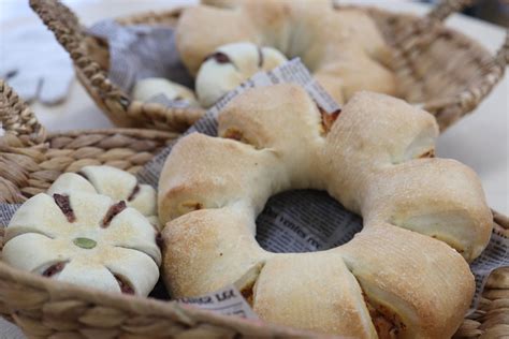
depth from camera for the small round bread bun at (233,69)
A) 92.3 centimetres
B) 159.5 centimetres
A)
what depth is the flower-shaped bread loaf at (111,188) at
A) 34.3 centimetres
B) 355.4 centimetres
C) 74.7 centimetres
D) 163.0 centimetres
C)
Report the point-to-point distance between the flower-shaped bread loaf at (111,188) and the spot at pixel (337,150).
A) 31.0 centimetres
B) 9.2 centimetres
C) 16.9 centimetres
C)
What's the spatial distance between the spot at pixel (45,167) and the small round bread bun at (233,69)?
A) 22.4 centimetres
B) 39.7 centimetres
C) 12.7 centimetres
A)
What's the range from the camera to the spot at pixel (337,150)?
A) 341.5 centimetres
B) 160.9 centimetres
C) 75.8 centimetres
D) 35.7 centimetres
C)
